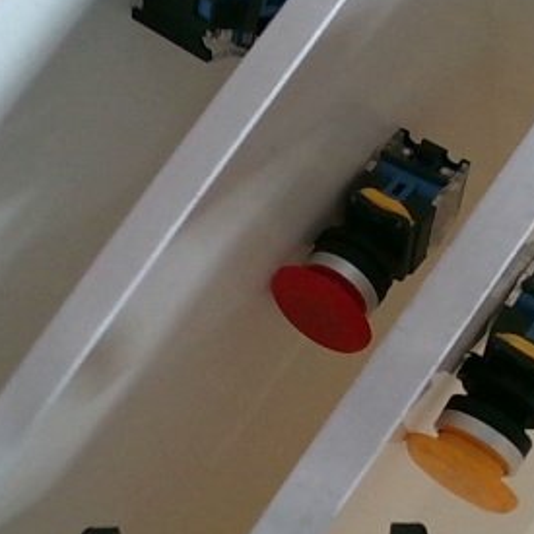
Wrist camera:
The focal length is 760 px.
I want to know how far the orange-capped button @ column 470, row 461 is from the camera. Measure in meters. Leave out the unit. 0.230
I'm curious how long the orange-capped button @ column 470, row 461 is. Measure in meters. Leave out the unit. 0.038
